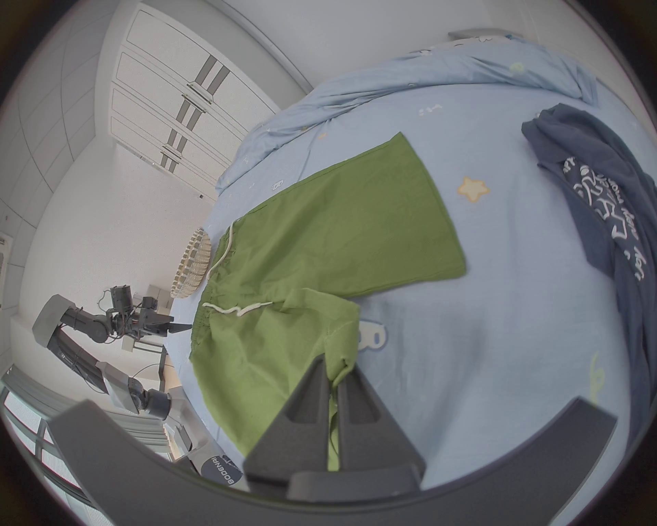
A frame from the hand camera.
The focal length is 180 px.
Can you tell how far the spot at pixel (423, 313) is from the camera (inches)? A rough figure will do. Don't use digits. six inches
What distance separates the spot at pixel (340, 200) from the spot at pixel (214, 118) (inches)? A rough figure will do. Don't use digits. fifty-seven inches
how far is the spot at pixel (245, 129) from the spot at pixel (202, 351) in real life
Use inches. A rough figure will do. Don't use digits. fifty-six inches
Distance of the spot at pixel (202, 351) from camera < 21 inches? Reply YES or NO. YES
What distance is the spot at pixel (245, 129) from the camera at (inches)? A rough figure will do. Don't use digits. forty inches
